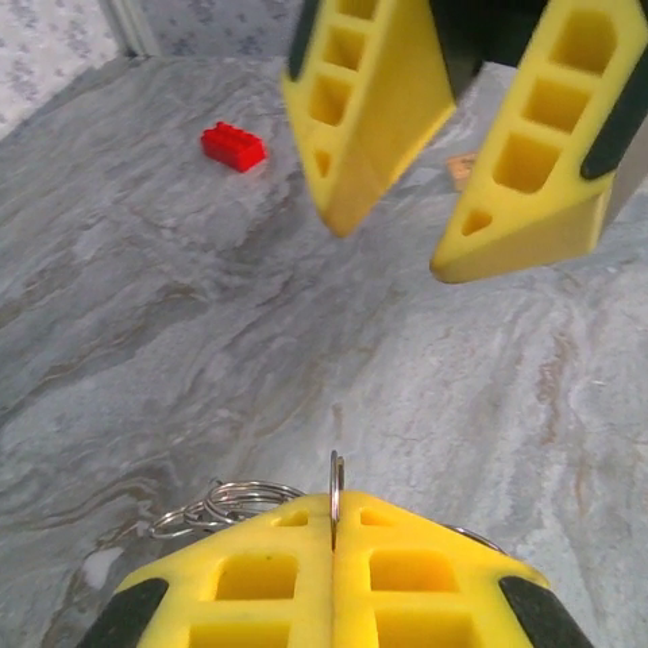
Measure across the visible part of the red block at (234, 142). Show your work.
Actual size ≈ 3.5 cm
Edge pixels: (224, 164), (241, 130)
Apparent size = √((241 - 224)² + (164 - 130)²) = 38 px
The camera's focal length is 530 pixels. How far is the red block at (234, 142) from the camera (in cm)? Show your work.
Depth = focal length × actual size / apparent size = 530 × 3.5 / 38 = 48.8 cm
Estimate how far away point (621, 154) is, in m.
0.095
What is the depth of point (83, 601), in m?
0.268
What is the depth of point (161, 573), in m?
0.066
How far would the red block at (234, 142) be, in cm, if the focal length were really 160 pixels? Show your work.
Depth = focal length × actual size / apparent size = 160 × 3.5 / 38 = 14.7 cm
